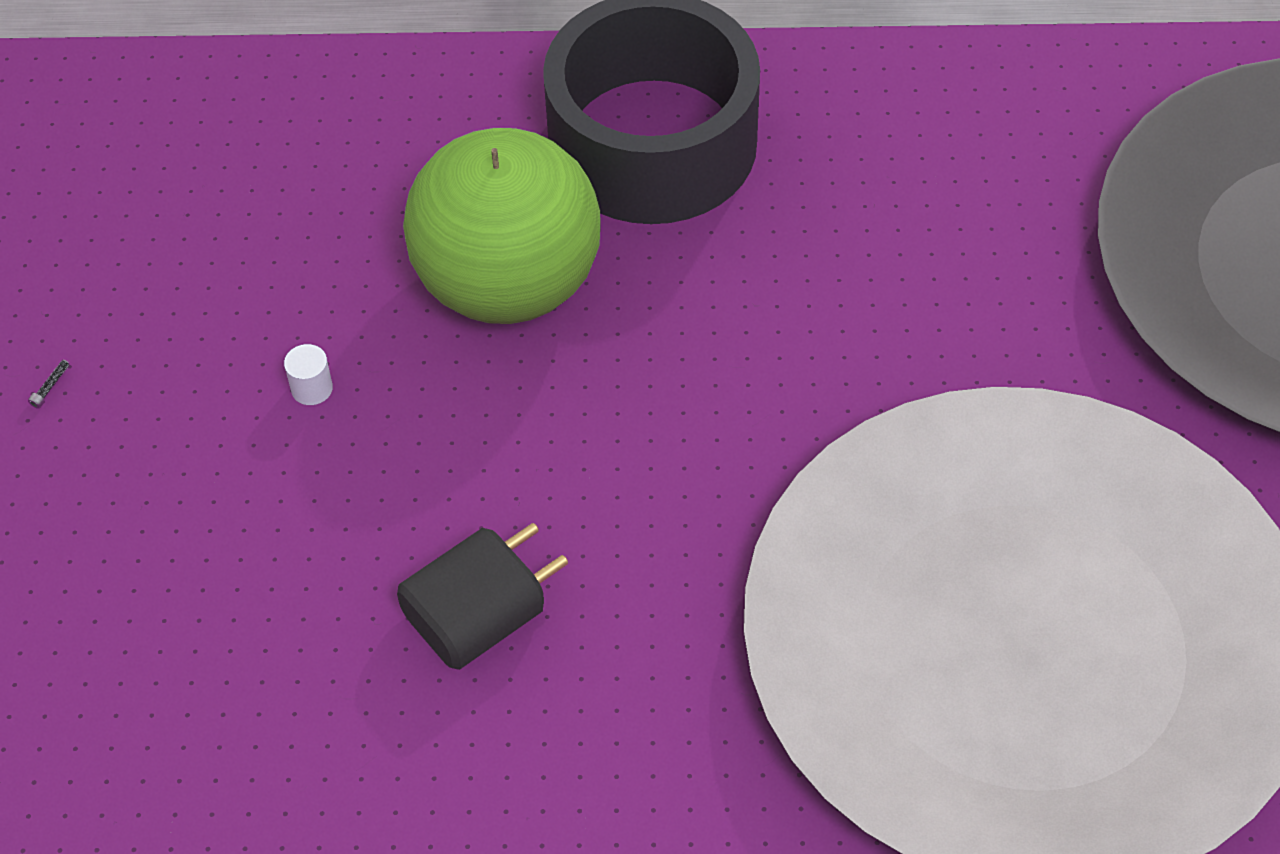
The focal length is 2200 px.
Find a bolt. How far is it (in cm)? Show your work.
Position in the image: (48, 385)
Opposite edges: (32, 405), (67, 362)
Span in the image = sqrt((67 - 32)^2 + (405 - 362)^2) = 55 px
Actual span ≈ 2.4 cm
Depth = focal length * actual span / span in the image = 2200 * 2.4 / 55 = 96.0 cm
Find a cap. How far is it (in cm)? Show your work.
Position in the image: (308, 374)
Opposite edges: (301, 345), (315, 403)
Span in the image = sqrt((315 - 301)^2 + (403 - 345)^2) = 60 px
Actual span ≈ 2.5 cm
Depth = focal length * actual span / span in the image = 2200 * 2.5 / 60 = 91.7 cm
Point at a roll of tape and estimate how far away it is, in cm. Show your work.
Position in the image: (655, 54)
Opposite edges: (546, 112), (758, 112)
Span in the image = 758 - 546 = 212 px
Actual span ≈ 9.1 cm
Depth = focal length * actual span / span in the image = 2200 * 9.1 / 212 = 94.4 cm
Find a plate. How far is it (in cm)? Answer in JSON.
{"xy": [1022, 630], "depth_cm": 84.9}
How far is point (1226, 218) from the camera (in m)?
0.961
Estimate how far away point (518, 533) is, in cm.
86.5
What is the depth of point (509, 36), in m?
1.033
